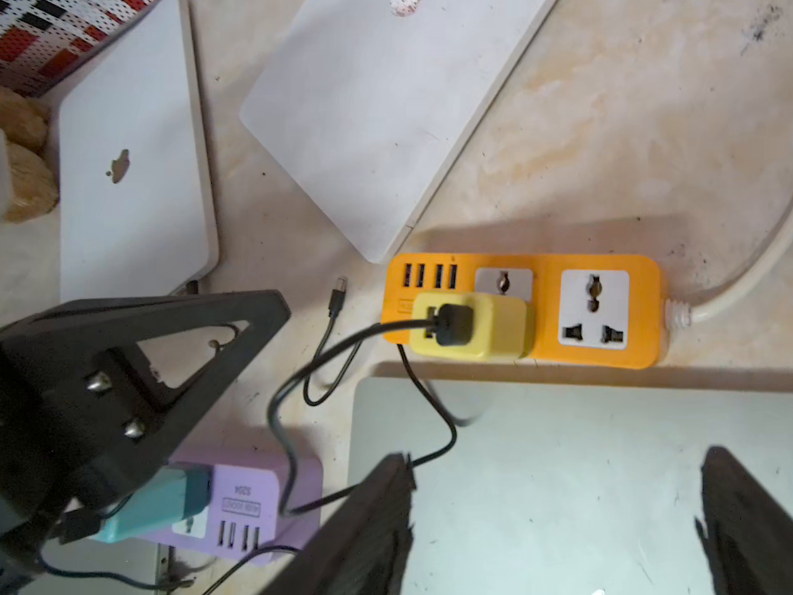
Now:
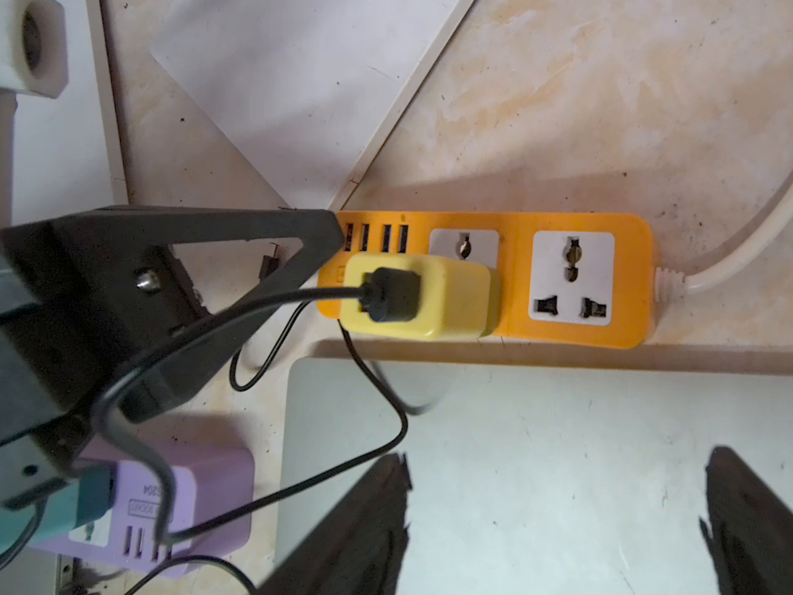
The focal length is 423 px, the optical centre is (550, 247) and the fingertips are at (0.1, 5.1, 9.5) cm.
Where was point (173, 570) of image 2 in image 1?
[259, 558]
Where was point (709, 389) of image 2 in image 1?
[714, 404]
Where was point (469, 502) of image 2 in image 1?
[508, 503]
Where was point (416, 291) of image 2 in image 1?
[470, 321]
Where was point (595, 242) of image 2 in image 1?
[613, 279]
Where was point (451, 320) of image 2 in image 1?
[496, 345]
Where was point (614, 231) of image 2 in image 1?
[629, 270]
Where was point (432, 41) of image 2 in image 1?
[475, 108]
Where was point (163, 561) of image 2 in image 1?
[251, 551]
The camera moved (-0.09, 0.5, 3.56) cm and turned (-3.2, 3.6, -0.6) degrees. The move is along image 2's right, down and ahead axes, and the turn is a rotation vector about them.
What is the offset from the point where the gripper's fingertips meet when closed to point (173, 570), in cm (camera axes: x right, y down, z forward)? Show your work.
Same point in image 1: (259, 558)
Lens distortion: small
With the camera's turn undone = (259, 558) rotated by (3.2, -3.6, 0.6) degrees = (227, 533)
Shift in x = 227 - 173 = 54 px
Pixels from centre = 227 - 550 = -323 px
Depth = (focal length × move right - pixels from centre × move ahead) / shift = (423 × (-0.09) - (-323) × 3.56) / 54 = (-38.07 - (-1149.88)) / 54 = 1111.81 / 54 = 20.6 cm
Right of the camera ≈ -18.5 cm
Down from the camera ≈ 14.7 cm
From the fingertips = (right, down, depth) - fingertips = (-18.5, 14.7, 20.6) - (0.1, 5.1, 9.5) = (-18.6, 9.6, 11.1) cm
Between the fingers? no
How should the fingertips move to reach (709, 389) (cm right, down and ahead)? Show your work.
Same point in image 1: (714, 404)
Lens distortion: small
With the camera's turn undone = (714, 404) rotated by (3.2, -3.6, 0.6) degrees = (680, 376)
Shift in x = 680 - 709 = -29 px
Pixels from centre = 680 - 550 = 130 px
Depth = (focal length × move right - pixels from centre × move ahead) / shift = (423 × (-0.09) - 130 × 3.56) / (-29) = (-38.07 - 462.8) / (-29) = -500.87 / (-29) = 17.3 cm
Right of the camera ≈ 6.5 cm
Down from the camera ≈ 5.4 cm
From the fingertips = (right, down, depth) - fingertips = (6.5, 5.4, 17.3) - (0.1, 5.1, 9.5) = (6.4, 0.3, 7.8) cm
Between the fingers? no
